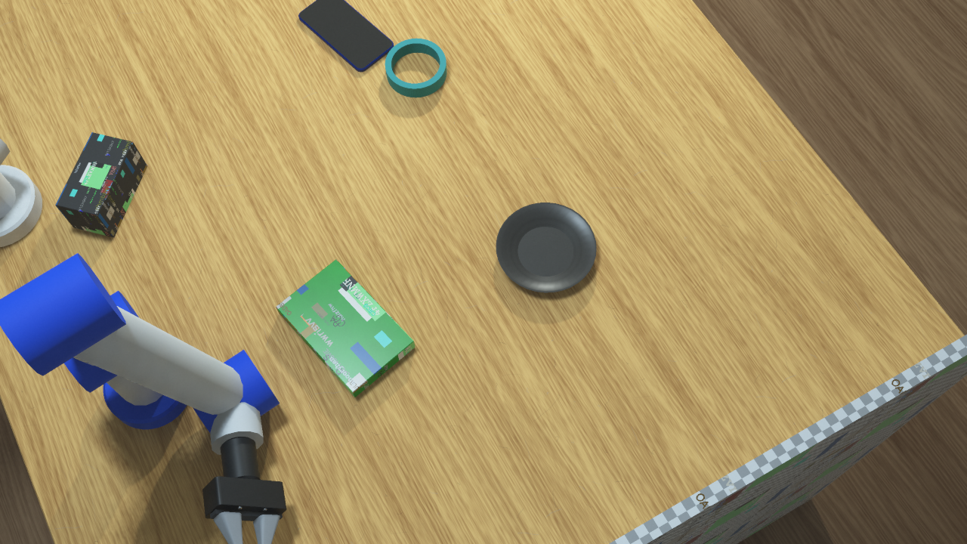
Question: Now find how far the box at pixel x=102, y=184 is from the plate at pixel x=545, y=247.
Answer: Taking depth into account, the plate at pixel x=545, y=247 and the box at pixel x=102, y=184 are 0.64m apart.

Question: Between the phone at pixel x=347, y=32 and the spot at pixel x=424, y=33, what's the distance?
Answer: The 3D distance between the phone at pixel x=347, y=32 and the spot at pixel x=424, y=33 comes to 0.12m.

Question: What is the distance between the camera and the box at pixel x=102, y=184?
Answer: The depth at the box at pixel x=102, y=184 is 1.46m.

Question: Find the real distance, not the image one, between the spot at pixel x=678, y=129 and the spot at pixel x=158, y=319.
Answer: As the crow flies, the spot at pixel x=678, y=129 to the spot at pixel x=158, y=319 is 0.82m.

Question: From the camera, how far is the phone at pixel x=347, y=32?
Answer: The phone at pixel x=347, y=32 is at a depth of 1.64m.

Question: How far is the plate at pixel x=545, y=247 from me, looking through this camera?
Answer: From where the picture was taken, the plate at pixel x=545, y=247 is about 1.48m away.

